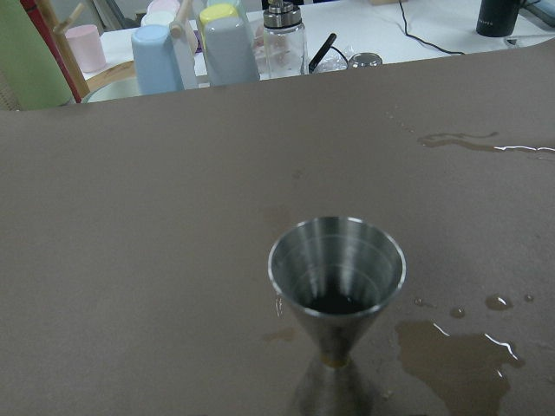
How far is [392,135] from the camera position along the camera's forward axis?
1.303 feet

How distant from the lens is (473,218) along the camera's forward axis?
0.998ft

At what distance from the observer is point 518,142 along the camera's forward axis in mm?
367

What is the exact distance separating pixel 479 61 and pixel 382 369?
1.391 ft

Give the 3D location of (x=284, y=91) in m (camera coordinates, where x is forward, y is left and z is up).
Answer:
(0.490, -0.007, 0.145)

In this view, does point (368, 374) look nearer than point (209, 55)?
Yes

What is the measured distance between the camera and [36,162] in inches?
16.91

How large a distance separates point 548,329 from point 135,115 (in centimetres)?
45.2

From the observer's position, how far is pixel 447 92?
0.447m

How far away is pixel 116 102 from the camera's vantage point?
517mm

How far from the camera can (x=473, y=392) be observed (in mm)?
213

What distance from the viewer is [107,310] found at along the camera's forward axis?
0.277m

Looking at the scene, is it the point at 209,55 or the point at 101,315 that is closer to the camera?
the point at 101,315

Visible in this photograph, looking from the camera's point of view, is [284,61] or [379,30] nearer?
[284,61]

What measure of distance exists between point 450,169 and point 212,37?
35.2 cm

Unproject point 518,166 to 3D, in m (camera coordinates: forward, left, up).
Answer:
(0.342, -0.204, 0.037)

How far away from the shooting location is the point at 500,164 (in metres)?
0.347

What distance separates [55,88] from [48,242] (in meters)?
0.330

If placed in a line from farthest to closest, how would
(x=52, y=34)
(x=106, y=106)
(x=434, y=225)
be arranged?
(x=52, y=34)
(x=106, y=106)
(x=434, y=225)

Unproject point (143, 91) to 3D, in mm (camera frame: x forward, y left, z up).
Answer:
(575, 192, 170)

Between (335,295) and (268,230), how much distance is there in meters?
0.149

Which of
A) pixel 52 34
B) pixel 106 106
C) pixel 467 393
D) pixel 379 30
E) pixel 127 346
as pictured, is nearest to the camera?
pixel 467 393

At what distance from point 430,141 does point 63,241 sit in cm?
33.8
